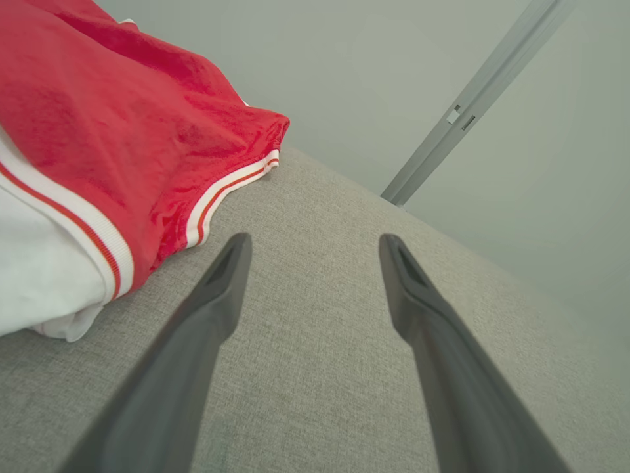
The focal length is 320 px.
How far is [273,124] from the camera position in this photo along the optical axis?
1.103ft

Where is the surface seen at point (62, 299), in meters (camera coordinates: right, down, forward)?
(-0.103, 0.026, 0.126)

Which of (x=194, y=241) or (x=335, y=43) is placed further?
(x=335, y=43)

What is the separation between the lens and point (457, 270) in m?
0.41

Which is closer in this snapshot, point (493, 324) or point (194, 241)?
point (194, 241)

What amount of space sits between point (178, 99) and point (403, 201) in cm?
65.2

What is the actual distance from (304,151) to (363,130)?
142 millimetres

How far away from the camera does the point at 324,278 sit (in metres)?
0.27

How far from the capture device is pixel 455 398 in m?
0.06

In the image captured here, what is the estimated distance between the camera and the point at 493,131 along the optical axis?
2.273 ft

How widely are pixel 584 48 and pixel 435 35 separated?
0.927ft

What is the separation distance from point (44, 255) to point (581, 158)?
0.92 metres

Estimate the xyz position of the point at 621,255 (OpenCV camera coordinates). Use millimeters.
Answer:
(781, 50, 815)

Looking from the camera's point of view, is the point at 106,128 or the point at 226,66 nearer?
the point at 106,128

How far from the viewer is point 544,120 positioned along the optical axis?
0.67 m

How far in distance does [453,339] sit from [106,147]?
0.593ft

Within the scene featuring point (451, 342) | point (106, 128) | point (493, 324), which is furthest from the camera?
point (493, 324)

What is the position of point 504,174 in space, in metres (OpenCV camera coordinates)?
(0.435, -0.143, 0.743)

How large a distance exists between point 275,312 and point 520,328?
0.31 metres

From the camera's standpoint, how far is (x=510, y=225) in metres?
0.81

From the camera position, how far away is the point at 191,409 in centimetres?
6.4

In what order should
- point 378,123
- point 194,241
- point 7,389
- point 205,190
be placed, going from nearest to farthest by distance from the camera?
1. point 7,389
2. point 194,241
3. point 205,190
4. point 378,123

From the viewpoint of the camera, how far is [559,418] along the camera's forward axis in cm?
29.7
